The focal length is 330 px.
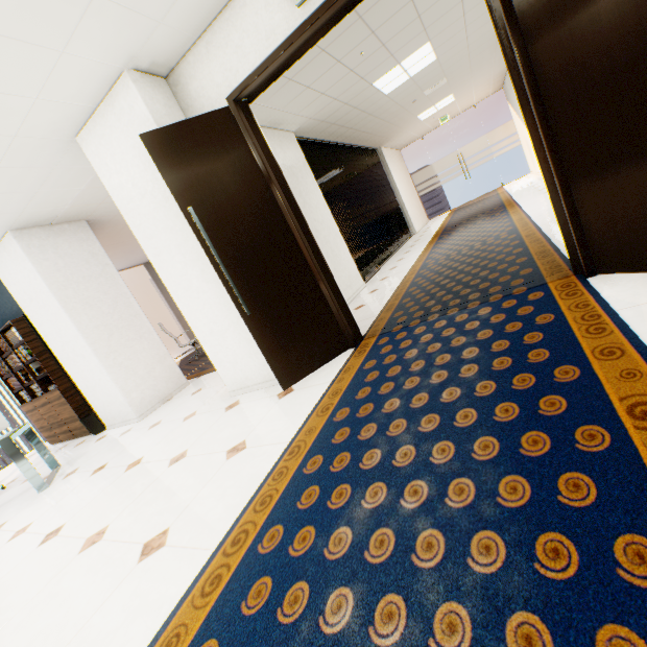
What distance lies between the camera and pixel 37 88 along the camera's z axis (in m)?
2.49

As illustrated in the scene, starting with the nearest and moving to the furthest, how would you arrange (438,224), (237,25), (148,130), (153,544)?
1. (153,544)
2. (237,25)
3. (148,130)
4. (438,224)

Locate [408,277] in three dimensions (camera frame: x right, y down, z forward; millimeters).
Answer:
(1345, -733, 5265)

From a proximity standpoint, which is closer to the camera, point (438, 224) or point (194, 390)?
point (194, 390)

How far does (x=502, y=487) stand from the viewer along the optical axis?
1.17 meters

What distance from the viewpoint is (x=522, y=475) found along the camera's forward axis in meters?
1.18

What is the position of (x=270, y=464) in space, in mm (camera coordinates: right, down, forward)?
(-326, 876, 2071)

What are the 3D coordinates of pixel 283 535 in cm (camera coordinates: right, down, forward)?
(-18, 93, 146)

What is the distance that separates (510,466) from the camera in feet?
4.06

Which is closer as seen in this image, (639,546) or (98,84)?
(639,546)

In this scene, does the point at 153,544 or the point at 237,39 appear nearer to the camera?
the point at 153,544

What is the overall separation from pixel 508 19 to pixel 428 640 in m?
3.01

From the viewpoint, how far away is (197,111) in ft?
10.0

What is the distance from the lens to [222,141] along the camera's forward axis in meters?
2.88

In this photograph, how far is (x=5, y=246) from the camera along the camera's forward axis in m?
4.49

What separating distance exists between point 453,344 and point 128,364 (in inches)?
184

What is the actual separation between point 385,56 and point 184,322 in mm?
8783

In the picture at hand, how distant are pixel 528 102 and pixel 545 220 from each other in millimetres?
2844

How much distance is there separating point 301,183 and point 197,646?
5541 mm

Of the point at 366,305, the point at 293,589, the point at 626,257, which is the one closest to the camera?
the point at 293,589

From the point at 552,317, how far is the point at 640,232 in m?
0.68

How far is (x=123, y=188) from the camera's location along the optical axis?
3249 mm

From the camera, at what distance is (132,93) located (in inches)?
110
